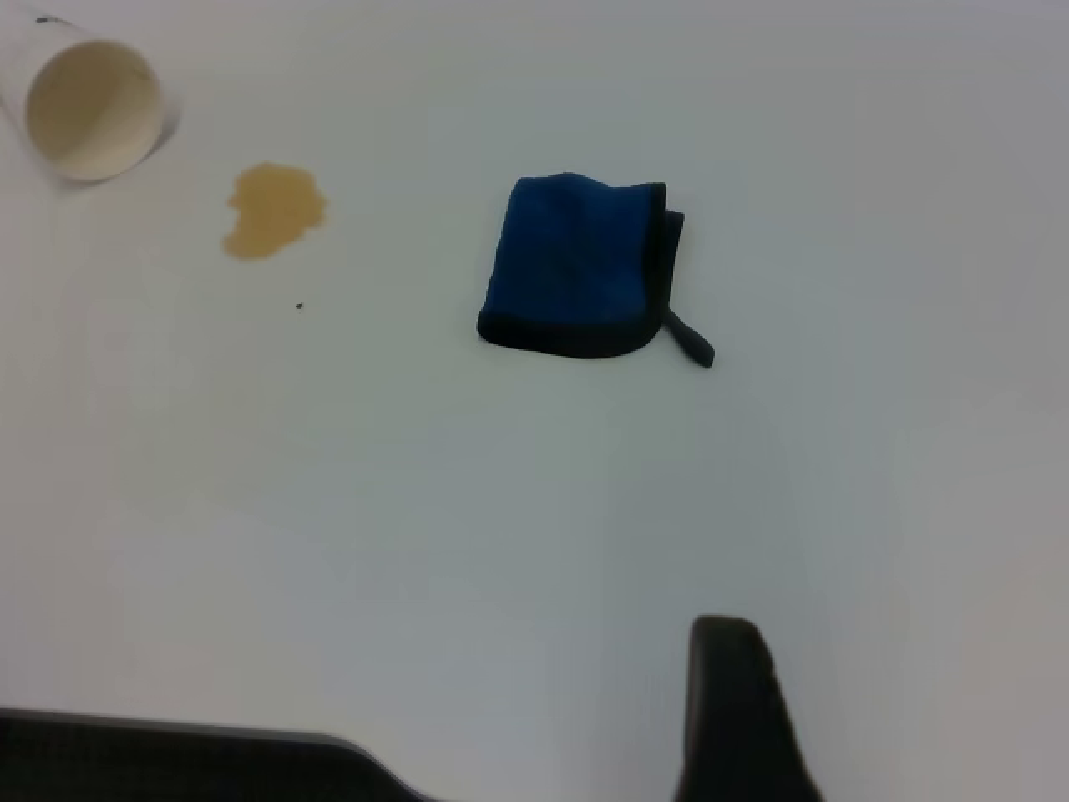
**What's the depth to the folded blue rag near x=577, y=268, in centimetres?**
About 58.5 cm.

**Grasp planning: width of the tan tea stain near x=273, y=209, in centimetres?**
About 6.1 cm.

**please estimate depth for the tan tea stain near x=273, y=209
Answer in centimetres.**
About 63.8 cm.

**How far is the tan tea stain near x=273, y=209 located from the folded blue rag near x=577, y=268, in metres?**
About 0.200 m.

